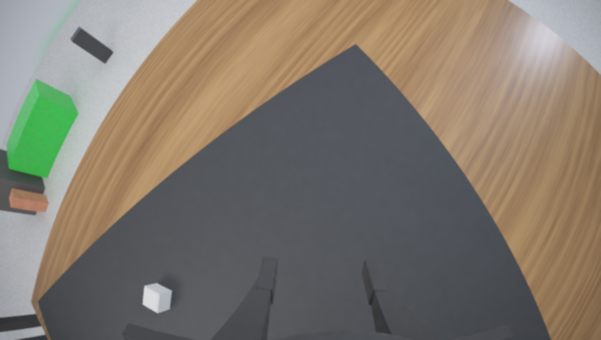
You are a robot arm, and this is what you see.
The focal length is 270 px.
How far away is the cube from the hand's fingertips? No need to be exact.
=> 18 centimetres
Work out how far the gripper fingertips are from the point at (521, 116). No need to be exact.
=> 22 centimetres
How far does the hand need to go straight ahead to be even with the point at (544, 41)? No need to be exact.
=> 13 centimetres
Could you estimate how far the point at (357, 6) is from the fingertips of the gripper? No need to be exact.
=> 25 centimetres
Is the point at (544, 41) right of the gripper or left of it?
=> right
